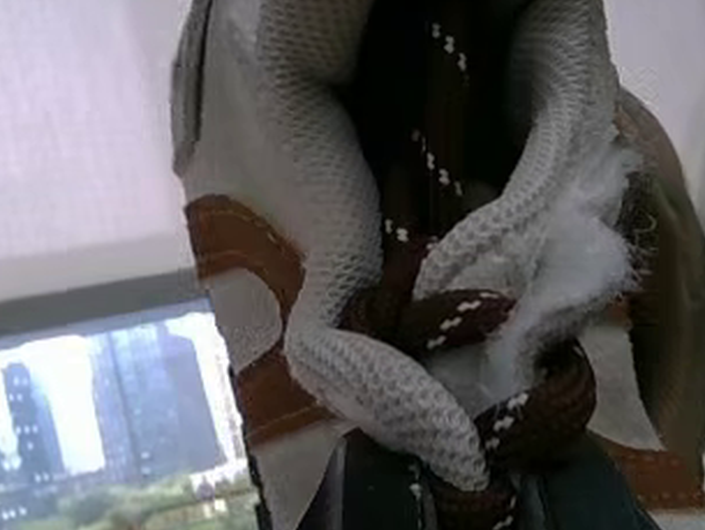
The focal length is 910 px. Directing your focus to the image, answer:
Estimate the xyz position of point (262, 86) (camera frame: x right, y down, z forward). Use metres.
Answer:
(-0.009, -0.019, 0.099)

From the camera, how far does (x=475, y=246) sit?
8.4 centimetres

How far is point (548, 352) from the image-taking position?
0.267ft

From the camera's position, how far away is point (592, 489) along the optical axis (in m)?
0.07

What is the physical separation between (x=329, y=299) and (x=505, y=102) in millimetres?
31

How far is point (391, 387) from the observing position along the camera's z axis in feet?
0.26

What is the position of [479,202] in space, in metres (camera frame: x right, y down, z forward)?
(0.014, -0.006, 0.097)

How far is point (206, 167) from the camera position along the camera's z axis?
0.385ft

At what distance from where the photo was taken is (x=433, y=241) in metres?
0.09

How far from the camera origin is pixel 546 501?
0.07 meters

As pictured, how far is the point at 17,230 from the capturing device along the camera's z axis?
0.82 metres

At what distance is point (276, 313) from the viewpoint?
10.3 cm

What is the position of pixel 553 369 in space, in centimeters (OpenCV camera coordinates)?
(1.8, 0.9, 8.2)
